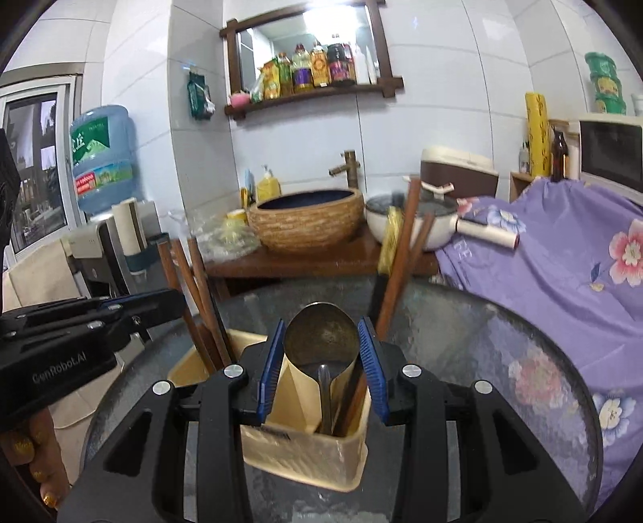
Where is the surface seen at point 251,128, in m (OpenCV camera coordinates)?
(-0.321, -0.603, 0.991)

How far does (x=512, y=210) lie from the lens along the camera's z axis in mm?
606

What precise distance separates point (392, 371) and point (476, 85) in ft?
3.942

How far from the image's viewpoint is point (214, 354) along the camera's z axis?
0.590 feet

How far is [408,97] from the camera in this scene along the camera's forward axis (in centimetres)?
81.7

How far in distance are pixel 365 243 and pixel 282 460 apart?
2.188 ft

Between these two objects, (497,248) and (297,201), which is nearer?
(497,248)

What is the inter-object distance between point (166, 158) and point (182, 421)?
900 millimetres

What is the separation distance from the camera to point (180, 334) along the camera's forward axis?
1.436ft

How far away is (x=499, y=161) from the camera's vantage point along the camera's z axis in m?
0.827

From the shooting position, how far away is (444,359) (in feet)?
1.034

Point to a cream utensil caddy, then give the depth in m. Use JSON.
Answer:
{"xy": [306, 447], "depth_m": 0.115}

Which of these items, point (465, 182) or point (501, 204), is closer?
point (501, 204)

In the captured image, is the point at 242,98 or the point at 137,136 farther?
the point at 242,98

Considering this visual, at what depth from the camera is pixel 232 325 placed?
0.462m

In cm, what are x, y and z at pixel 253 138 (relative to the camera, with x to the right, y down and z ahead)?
(-31.1, -55.4, 101.0)

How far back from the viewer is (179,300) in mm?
128

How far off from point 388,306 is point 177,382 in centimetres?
16.1

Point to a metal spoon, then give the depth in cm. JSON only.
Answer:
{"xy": [322, 338], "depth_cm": 11.9}
